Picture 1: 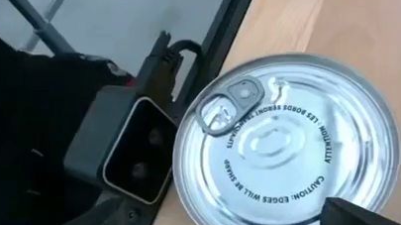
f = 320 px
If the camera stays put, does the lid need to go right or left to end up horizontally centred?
Left
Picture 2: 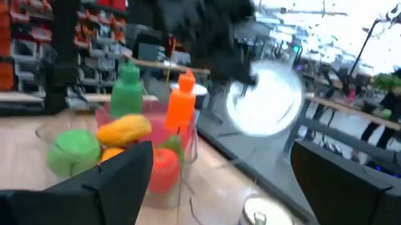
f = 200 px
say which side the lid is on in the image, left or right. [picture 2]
Left
